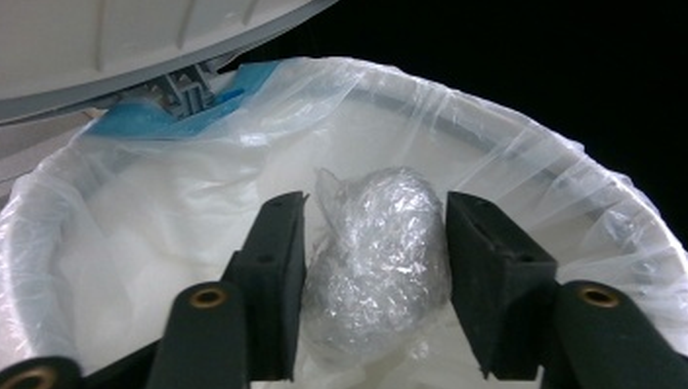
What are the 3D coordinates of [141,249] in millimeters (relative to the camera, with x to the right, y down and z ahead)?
(-92, 25, 192)

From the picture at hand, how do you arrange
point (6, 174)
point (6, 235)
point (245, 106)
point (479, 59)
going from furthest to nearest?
point (6, 174) → point (479, 59) → point (245, 106) → point (6, 235)

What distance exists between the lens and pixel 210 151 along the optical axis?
195mm

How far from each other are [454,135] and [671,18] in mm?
313

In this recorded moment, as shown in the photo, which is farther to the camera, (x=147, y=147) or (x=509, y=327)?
(x=147, y=147)

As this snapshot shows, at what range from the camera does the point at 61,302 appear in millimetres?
130

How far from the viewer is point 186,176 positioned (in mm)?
195

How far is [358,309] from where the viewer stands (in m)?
0.09

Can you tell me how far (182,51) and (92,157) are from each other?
0.05 metres

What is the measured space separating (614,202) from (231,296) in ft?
0.50

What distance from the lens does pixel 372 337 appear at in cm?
8.9

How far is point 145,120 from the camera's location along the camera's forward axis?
0.17m

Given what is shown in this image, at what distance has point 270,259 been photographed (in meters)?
0.08

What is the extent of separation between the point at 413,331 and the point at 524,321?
0.03m

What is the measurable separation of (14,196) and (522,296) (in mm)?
154

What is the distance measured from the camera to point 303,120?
220 millimetres

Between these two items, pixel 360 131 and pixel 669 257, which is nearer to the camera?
pixel 669 257

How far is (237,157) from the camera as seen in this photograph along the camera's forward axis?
205 mm

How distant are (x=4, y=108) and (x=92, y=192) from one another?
0.129 ft

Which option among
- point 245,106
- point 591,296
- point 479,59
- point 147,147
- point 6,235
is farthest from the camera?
point 479,59

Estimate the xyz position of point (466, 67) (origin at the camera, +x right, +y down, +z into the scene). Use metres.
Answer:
(0.149, -0.155, 0.516)

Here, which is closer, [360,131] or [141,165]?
[141,165]

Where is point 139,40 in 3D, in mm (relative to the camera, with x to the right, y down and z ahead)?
(-73, -55, 150)
